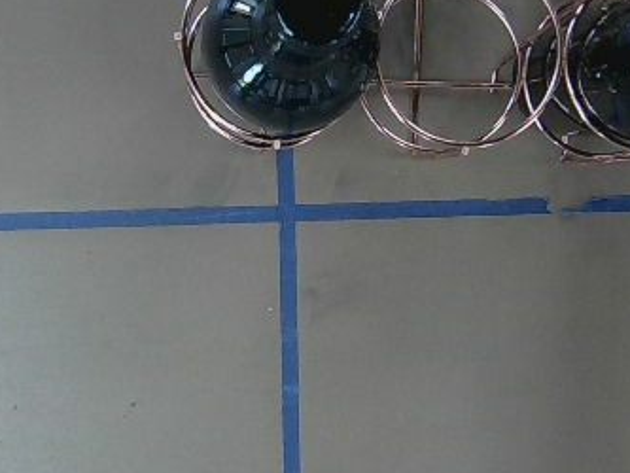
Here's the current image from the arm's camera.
[request] Which is at less depth: the point at (576, 99) or the point at (517, 8)?
[reply] The point at (576, 99), by the look of it.
[request] For this image, determine the depth of the point at (547, 271).
[reply] Roughly 52.7 cm from the viewpoint.
[request] If you stretched a string from the point at (547, 271) straight to the point at (576, 99), how long would it be?
[reply] My estimate is 14.6 cm.
[request] What's the camera depth reading for the point at (195, 364)?
[reply] Maybe 51.0 cm.
[request] depth from camera for the point at (72, 330)
[reply] I'd say 50.3 cm.
[request] What's the camera's distance to the point at (294, 324)?
[reply] It's about 51.4 cm away.
